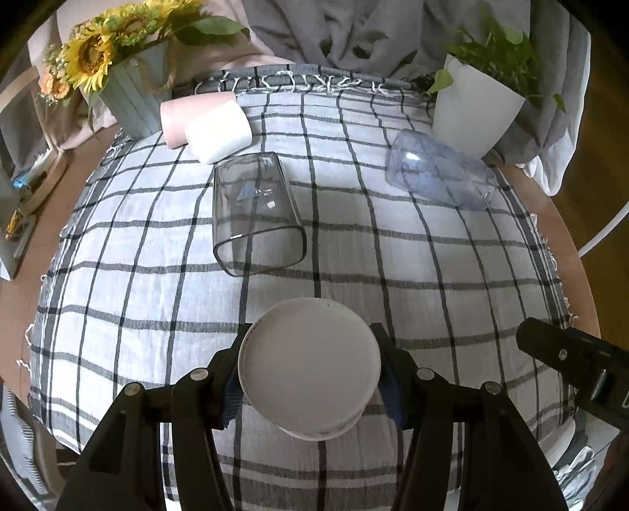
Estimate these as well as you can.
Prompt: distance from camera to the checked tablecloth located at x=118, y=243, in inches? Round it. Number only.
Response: 8

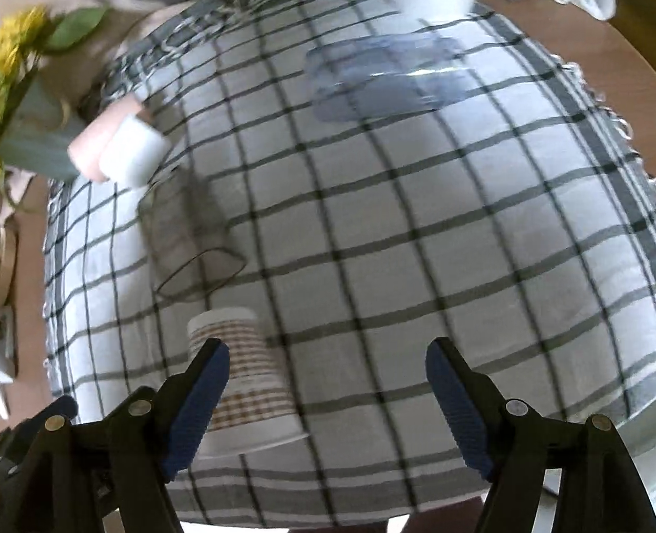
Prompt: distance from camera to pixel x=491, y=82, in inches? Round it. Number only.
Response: 9

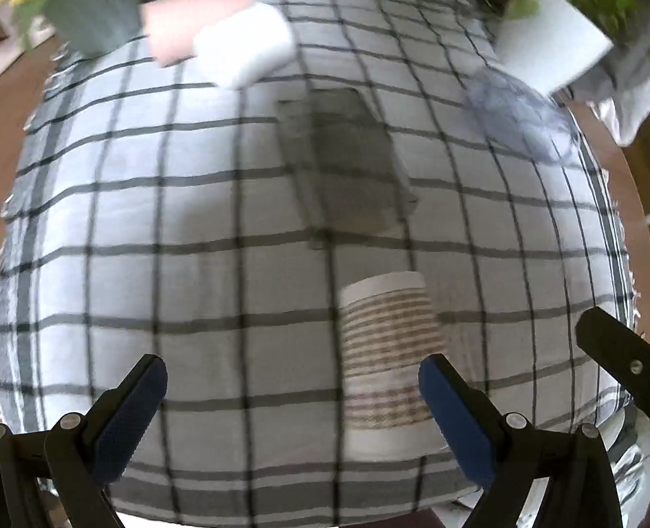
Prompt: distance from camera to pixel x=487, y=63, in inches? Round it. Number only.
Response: 12

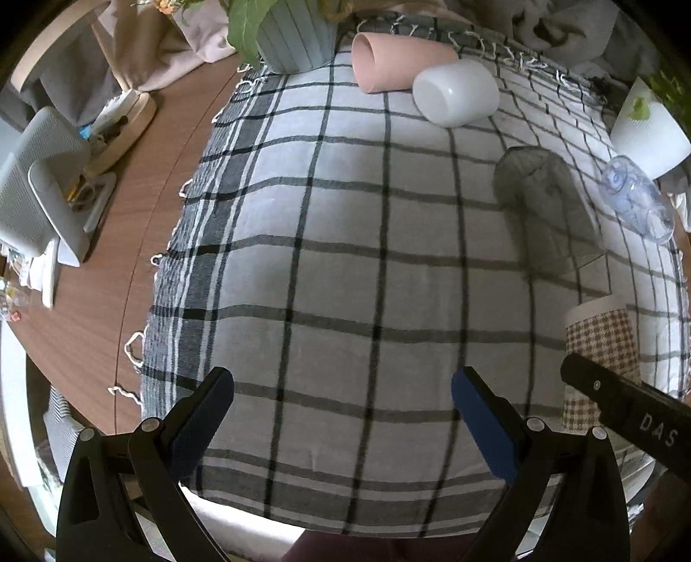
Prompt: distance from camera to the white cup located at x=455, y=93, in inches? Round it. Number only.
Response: 6

